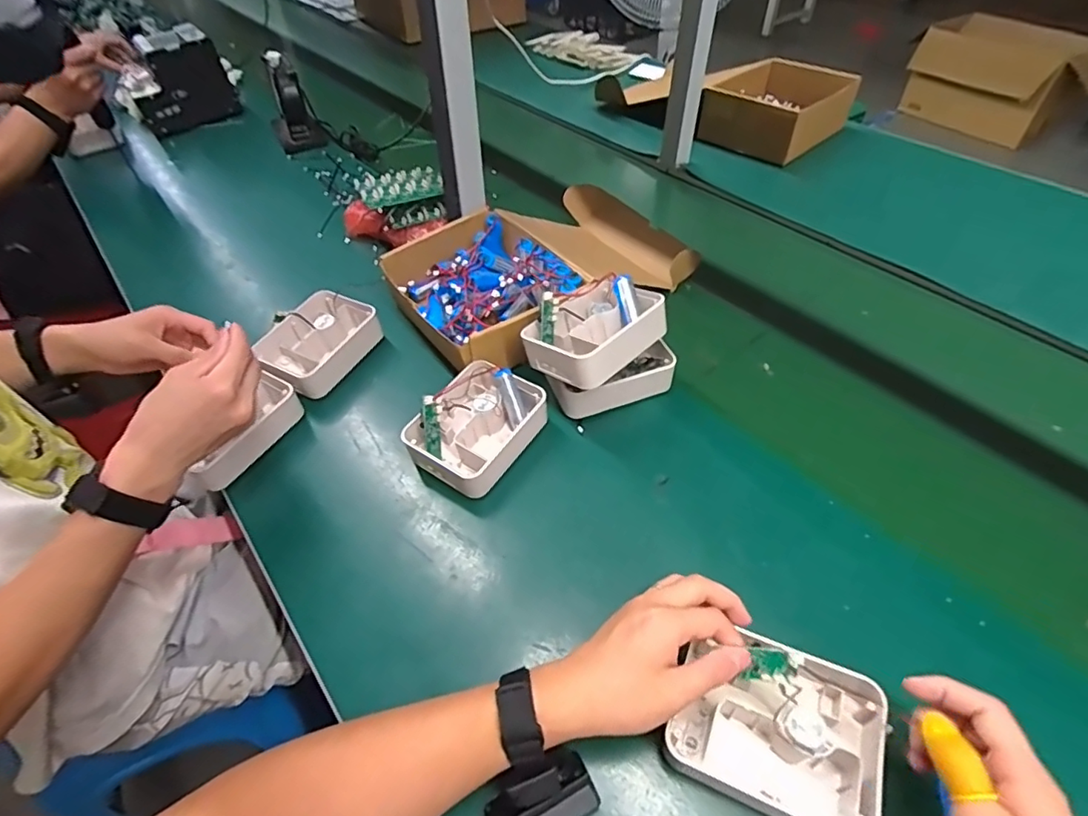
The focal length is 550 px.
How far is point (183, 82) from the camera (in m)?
1.13
